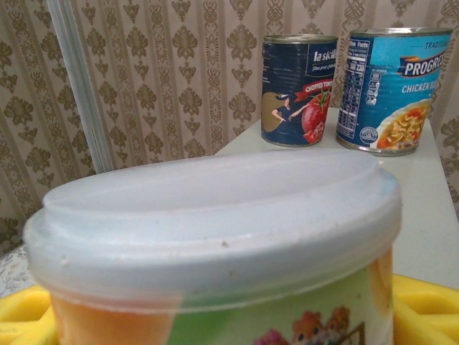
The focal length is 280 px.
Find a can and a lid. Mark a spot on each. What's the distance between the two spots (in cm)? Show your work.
Can: pixel (394, 62), depth ≈ 23.8 cm
Lid: pixel (297, 39), depth ≈ 25.8 cm
Difference in the image plane ≈ 8.5 cm
Depth difference = 25.8 − 23.8 = 2.0 cm
Straight-line distance = √(difference in the image plane² + depth difference²) = √(8.5² + 2.0²) = 8.7 cm
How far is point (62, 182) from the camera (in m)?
0.835
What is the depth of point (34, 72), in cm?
70.5
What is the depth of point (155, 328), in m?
0.045
